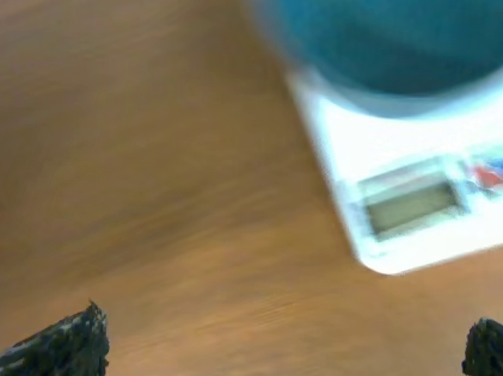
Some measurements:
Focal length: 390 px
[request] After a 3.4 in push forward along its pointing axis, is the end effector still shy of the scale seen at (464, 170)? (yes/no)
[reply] Yes
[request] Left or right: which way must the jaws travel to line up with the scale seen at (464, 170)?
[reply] Right
